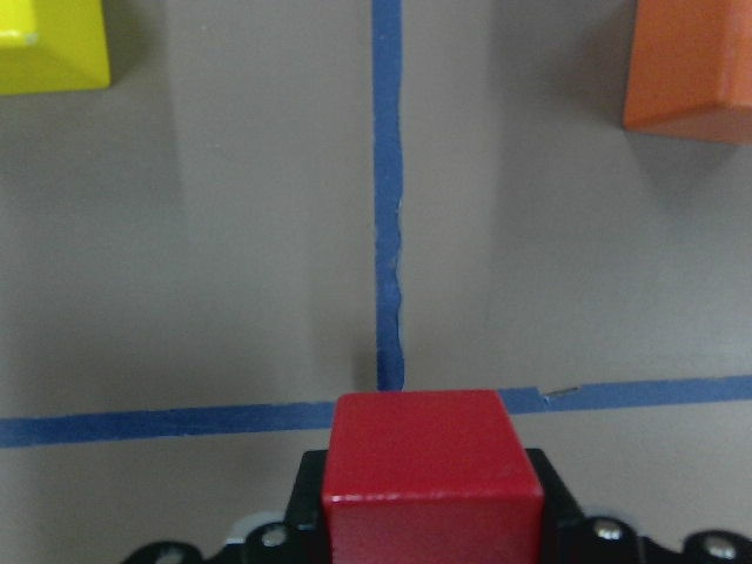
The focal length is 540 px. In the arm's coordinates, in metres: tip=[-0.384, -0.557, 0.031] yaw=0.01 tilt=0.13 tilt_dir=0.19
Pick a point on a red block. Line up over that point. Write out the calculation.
Red block: at (431, 482)
Spot straight below the gripper: (421, 479)
Gap right in the image ≈ -0.003 m
Gap up in the image ≈ 0.013 m
Image right, in the arm's axes = (cos(yaw), sin(yaw)) = (cos(0.01), sin(0.01)) = (1.000, 0.010)
Image up, in the arm's axes = (-sin(yaw), cos(yaw)) = (-0.010, 1.000)
Move = gap right * image right + gap up * image up = -0.003 * (1.000, 0.010) + 0.013 * (-0.010, 1.000) = (-0.003, 0.013) m
New position = tip + move = (-0.384, -0.557) + (-0.003, 0.013) = (-0.387, -0.544) m
Length of the move = sqrt((-0.003)^2 + 0.013^2) = 0.013 m
Lined up before the move (within 0.02 m)? 0.013 < 0.02, so yes
